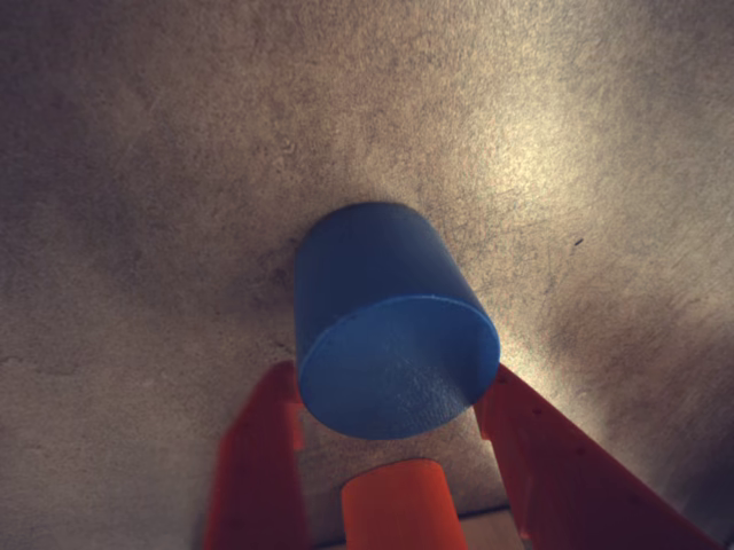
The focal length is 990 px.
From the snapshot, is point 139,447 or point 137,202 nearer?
point 137,202

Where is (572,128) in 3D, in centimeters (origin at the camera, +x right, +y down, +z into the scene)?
(3.2, -2.1, 14.2)

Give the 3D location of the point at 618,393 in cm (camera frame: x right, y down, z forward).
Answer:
(7.0, 3.9, 25.3)

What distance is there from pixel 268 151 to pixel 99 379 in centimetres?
6.1

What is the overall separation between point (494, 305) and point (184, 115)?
89mm

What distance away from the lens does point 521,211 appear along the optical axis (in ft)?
0.51

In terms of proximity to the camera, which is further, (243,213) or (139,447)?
(139,447)

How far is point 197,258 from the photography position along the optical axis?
0.14 m

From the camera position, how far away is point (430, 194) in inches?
5.64

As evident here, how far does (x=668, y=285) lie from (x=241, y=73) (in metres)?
0.13

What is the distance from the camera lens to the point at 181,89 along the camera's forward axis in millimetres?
109

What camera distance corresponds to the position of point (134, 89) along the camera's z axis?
106 mm

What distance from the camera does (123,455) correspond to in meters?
0.18

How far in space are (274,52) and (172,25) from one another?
0.53 inches

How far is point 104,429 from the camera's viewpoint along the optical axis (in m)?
0.17

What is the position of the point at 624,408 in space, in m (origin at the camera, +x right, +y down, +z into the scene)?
(0.075, 0.046, 0.266)

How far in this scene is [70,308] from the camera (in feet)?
0.45

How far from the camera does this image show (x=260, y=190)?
129 mm

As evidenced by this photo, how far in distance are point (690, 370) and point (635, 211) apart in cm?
10.5

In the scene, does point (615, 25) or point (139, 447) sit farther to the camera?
point (139, 447)

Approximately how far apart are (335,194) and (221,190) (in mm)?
18
